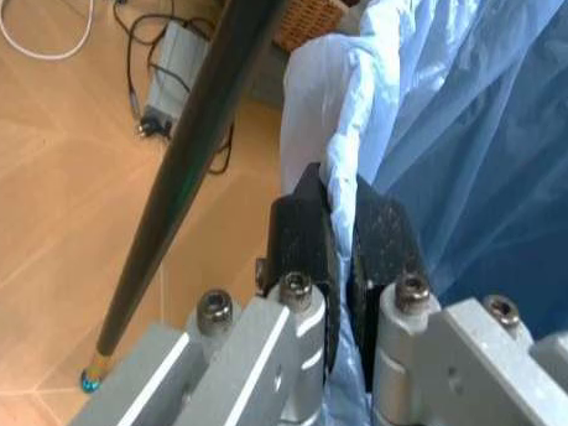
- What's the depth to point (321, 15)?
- Approximately 42 inches.
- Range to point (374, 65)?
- Approximately 5 inches.
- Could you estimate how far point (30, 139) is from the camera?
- Approximately 32 inches.
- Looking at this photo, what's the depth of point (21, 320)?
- Approximately 27 inches.
